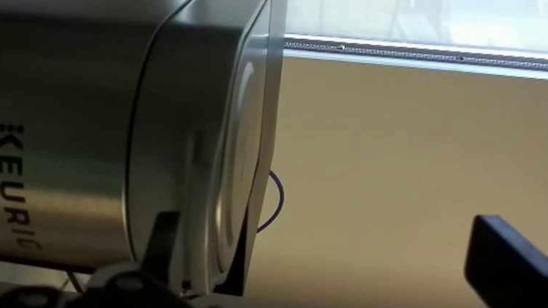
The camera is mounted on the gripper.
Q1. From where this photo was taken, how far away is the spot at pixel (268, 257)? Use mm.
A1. 1015 millimeters.

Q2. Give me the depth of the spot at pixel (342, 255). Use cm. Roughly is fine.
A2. 99 centimeters.

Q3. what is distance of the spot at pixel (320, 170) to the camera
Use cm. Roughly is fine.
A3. 95 centimeters.

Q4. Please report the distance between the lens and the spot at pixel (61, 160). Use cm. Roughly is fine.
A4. 19 centimeters.

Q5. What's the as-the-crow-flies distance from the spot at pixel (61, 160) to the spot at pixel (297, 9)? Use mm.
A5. 840 millimeters.

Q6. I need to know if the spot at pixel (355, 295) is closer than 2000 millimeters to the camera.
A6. Yes.

